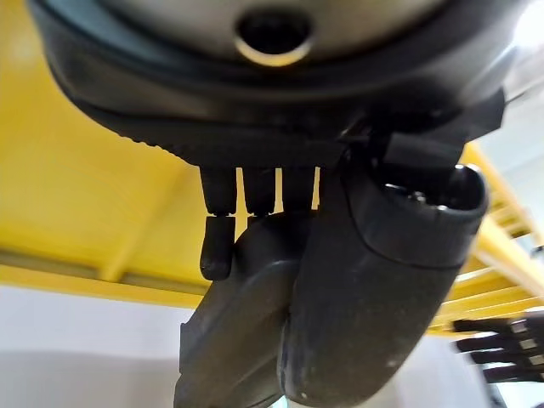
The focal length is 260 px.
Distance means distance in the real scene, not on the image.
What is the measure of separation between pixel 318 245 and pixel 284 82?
0.048 meters

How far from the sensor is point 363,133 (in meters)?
0.065

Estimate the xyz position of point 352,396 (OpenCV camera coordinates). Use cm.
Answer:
(2.5, 6.6, 9.4)

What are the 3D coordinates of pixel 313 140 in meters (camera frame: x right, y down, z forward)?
(0.007, -0.019, 0.067)

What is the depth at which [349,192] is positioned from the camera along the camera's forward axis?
7.0 cm

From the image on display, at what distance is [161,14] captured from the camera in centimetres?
4.5

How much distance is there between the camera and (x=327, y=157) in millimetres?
73

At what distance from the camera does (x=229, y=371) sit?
0.133m

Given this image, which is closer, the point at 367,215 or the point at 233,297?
the point at 367,215

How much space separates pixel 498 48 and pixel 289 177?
0.272ft

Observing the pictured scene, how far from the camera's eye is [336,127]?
0.064m

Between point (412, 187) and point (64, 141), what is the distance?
0.579 ft

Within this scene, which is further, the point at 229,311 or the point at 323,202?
the point at 229,311

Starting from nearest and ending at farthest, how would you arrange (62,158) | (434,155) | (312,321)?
(434,155) → (312,321) → (62,158)

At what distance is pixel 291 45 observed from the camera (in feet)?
0.164

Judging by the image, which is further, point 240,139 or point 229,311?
point 229,311

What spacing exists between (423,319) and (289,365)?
0.053 metres

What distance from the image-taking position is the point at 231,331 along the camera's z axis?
0.119 meters

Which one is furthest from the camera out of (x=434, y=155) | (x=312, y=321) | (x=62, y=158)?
(x=62, y=158)

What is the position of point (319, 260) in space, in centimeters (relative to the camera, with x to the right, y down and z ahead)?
(1.1, 1.5, 8.1)

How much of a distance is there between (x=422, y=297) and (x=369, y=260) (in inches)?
0.82

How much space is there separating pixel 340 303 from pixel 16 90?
7.03 inches

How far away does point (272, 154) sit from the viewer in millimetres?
73
